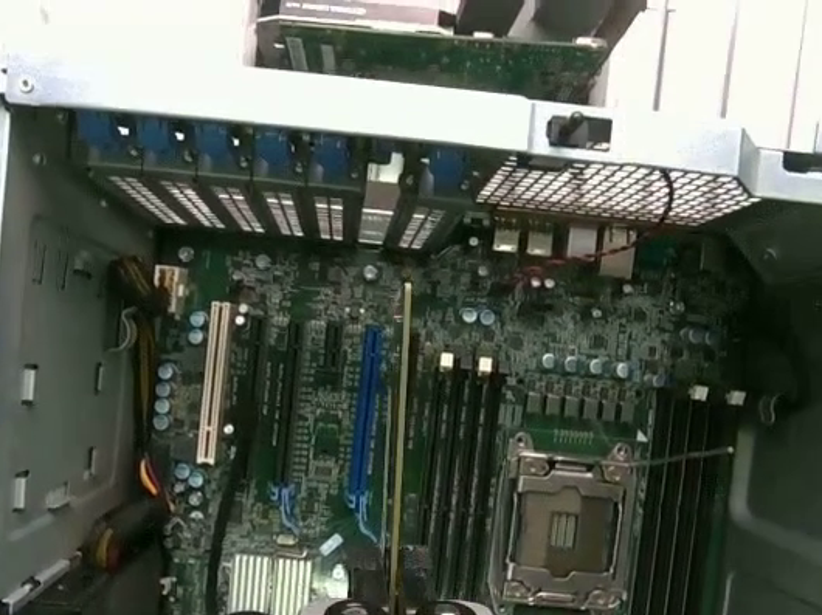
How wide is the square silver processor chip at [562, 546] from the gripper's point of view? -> The square silver processor chip at [562, 546]: about 7.6 centimeters.
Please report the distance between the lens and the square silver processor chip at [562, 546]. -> It's 33.9 centimeters away.
